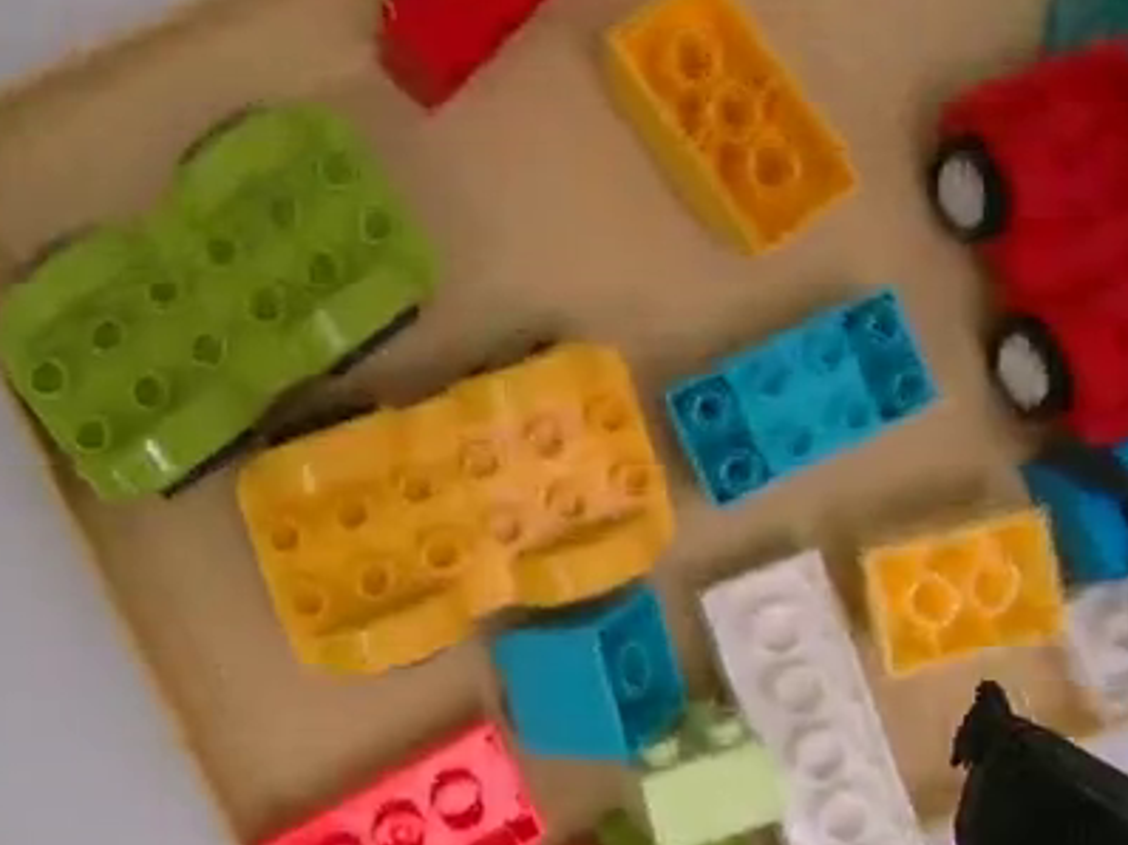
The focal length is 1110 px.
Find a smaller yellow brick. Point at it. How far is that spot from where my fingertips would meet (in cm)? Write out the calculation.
Where the fingertips would meet: at (424, 787), depth ≈ 9.5 cm
Smaller yellow brick: at (962, 591), depth ≈ 27.0 cm
Ahead = object depth - fingertip depth = 27.0 - 9.5 = 17.5 cm
Right of the fingertips ≈ 13.3 cm
Down from the fingertips ≈ 1.6 cm
Total distance = √(ahead² + right² + down²) = √(17.5² + 13.3² + 1.6²) = 22.0 cm
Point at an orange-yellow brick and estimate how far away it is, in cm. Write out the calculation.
Pixel: (732, 117)
Edges: (643, 8), (801, 227)
Size in the image = √((801 - 643)² + (227 - 8)²) = 270 px
Real size ≈ 6.5 cm
Distance = focal length · real size / size in the image = 1110 · 6.5 / 270 = 26.7 cm
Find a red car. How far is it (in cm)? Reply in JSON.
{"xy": [1103, 236], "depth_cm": 27.2}
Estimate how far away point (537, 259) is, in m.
0.284
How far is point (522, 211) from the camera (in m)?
0.283
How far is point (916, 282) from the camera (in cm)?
29.2
